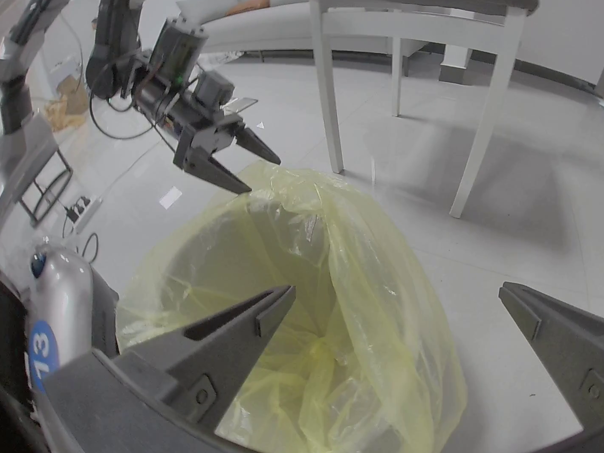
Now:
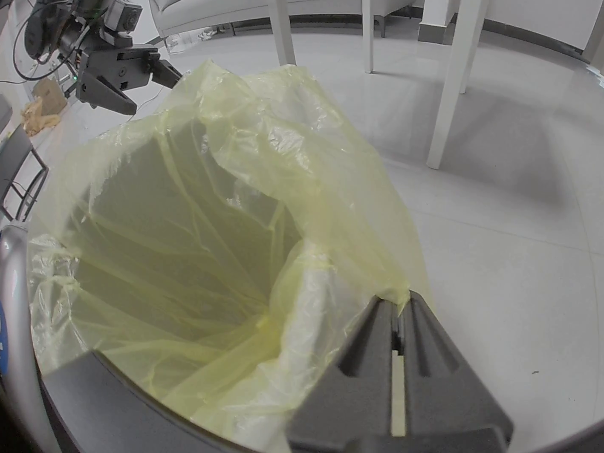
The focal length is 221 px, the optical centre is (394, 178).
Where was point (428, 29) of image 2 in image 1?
[449, 70]
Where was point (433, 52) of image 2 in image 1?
[452, 93]
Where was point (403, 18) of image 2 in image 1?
[424, 53]
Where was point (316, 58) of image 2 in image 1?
[344, 96]
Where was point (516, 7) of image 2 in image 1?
[532, 44]
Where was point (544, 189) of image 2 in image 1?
[551, 236]
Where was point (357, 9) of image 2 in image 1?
[383, 50]
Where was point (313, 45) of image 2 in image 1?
[340, 81]
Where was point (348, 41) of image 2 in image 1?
[373, 78]
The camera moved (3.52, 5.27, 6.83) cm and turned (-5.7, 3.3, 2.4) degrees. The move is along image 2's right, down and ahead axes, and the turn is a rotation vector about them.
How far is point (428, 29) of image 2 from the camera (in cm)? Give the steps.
In image 1: (449, 70)
Lens distortion: too large to triangulate
Estimated depth ≈ 99.0 cm
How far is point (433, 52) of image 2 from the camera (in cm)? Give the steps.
In image 1: (452, 93)
Lens distortion: too large to triangulate
Estimated depth ≈ 93.1 cm
